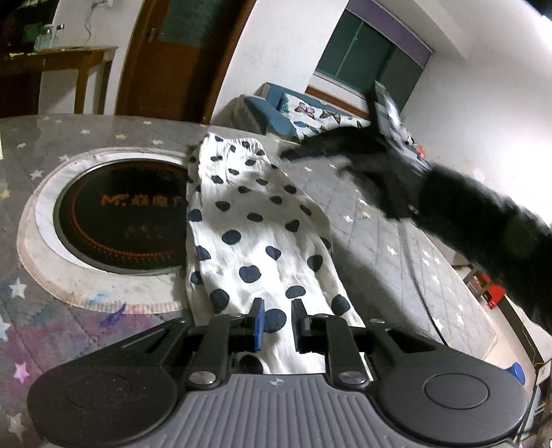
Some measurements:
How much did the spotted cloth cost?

Can't tell from the photo.

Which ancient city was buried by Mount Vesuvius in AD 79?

Pompeii was buried by the eruption.

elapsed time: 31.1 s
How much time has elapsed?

31.1 s

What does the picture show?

A black gripper faces a white cloth with dark spots, while a blurred dark arm reaches in from the right of a room.

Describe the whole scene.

A white cloth with dark spots lies on a grey, star-speckled surface, next to a dark round shape with a pale ring around it. Black gripper jaws fill the bottom edge, and a blurred dark arm comes in from the right. Behind are a brown door, a wooden table and a blue seat with a patterned cushion.

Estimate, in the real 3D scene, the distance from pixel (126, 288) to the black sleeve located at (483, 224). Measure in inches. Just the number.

16.0

